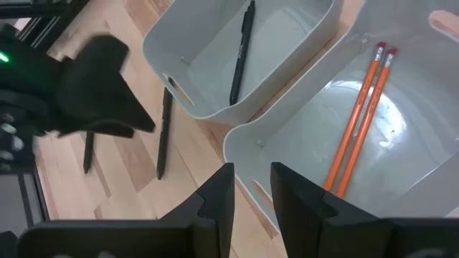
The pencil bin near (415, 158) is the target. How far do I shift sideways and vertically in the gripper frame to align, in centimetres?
15.7 cm right / 4.1 cm down
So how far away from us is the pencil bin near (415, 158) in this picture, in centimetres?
Approx. 20.8 cm
